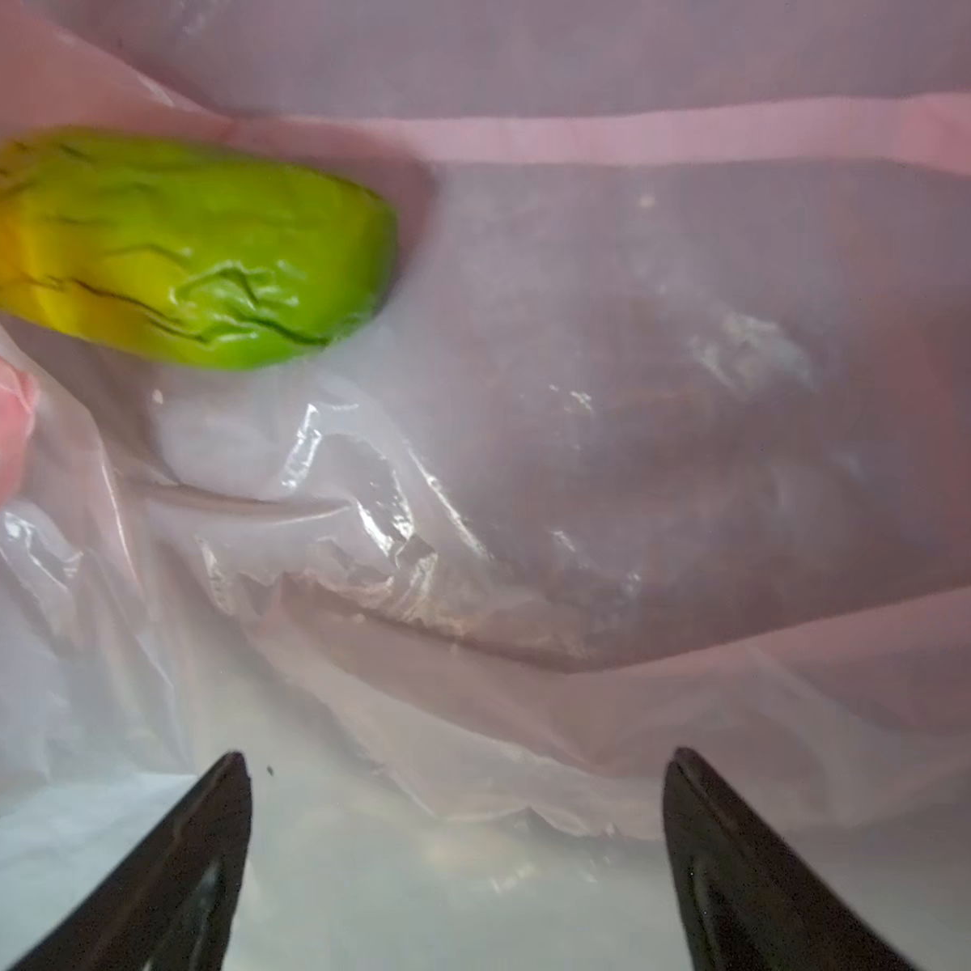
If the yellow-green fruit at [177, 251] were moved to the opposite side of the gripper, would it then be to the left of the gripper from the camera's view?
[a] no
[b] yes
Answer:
[a] no
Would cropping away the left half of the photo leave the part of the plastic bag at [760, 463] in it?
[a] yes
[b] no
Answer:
[a] yes
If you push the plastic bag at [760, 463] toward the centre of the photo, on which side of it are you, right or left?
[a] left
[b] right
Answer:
[b] right
